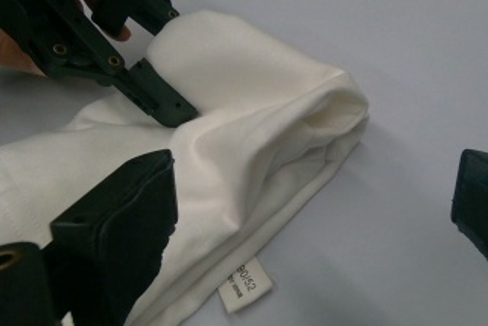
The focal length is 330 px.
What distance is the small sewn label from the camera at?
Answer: 0.141 m
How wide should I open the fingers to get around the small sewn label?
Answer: 0.015 m
